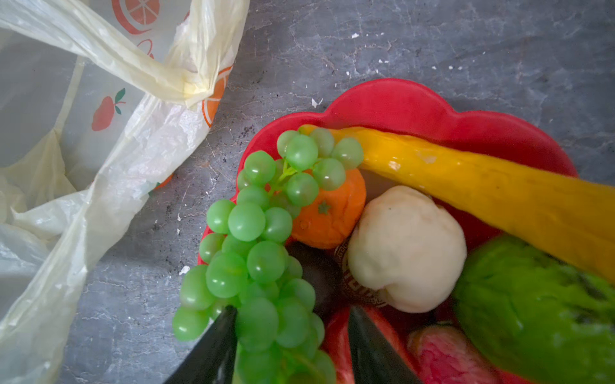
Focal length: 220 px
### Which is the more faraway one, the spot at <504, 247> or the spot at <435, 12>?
Looks like the spot at <435, 12>.

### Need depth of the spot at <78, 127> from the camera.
Close to 282 millimetres.

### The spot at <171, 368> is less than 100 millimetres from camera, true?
No.

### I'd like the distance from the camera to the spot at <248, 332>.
Somewhere near 85 millimetres.

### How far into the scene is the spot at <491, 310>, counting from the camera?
Somewhere near 111 millimetres.

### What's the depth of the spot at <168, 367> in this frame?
Depth: 212 millimetres.

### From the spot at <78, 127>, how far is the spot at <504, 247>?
My estimate is 444 millimetres.

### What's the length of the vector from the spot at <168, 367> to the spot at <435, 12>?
That's roughly 414 millimetres.

